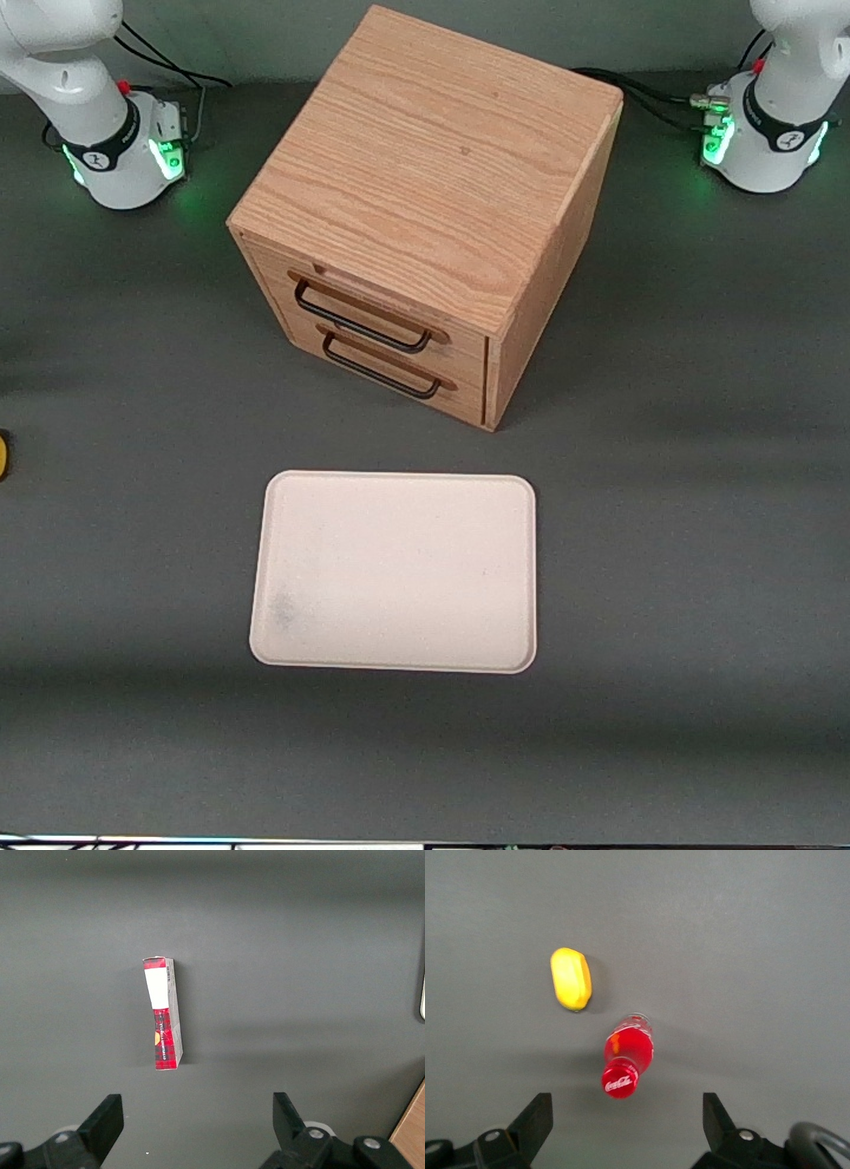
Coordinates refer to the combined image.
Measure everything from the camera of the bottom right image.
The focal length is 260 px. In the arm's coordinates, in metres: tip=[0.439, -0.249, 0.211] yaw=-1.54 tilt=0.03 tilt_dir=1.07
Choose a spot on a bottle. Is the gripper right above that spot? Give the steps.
Bottle: pixel (625, 1066)
Spot straight below the gripper: (627, 1082)
Gap right in the image ≈ -0.002 m
Gap up in the image ≈ 0.010 m
Image right, in the arm's axes = (cos(yaw), sin(yaw)) = (cos(-1.54), sin(-1.54)) = (0.031, -1.000)
Image up, in the arm's axes = (-sin(yaw), cos(yaw)) = (1.000, 0.031)
Move = gap right × image right + gap up × image up = -0.002 × (0.031, -1.000) + 0.010 × (1.000, 0.031) = (0.010, 0.002) m
Target = tip + move = (0.439, -0.249) + (0.010, 0.002) = (0.449, -0.247) m
Length of the move = √(0.010² + 0.002²) = 0.010 m
Lined up (within 0.02 m)? 0.010 < 0.02, so yes
